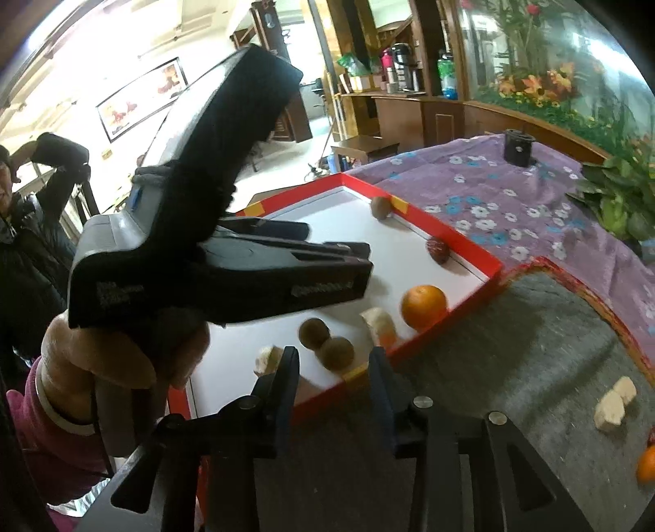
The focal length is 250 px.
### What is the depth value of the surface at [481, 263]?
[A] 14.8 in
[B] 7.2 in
B

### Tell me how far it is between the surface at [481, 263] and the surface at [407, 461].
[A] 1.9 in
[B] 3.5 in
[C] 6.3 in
C

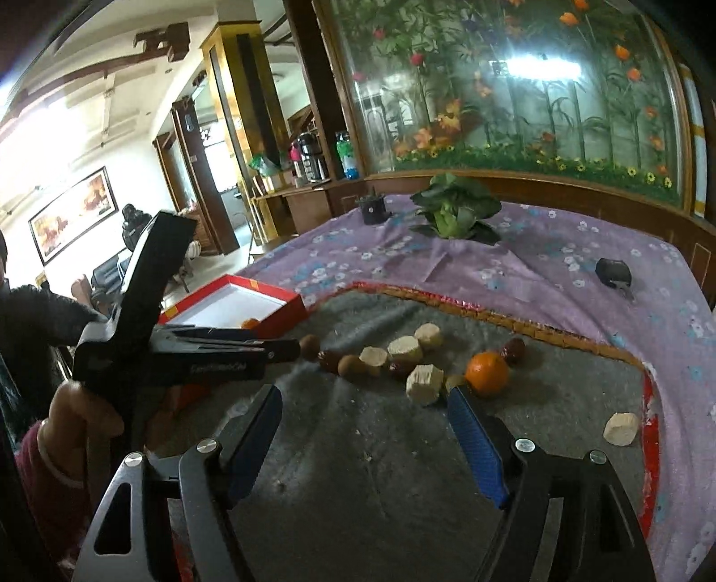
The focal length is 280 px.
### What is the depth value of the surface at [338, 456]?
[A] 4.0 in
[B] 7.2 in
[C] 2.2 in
B

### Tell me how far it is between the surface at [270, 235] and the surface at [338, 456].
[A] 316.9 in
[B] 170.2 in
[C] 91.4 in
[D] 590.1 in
C

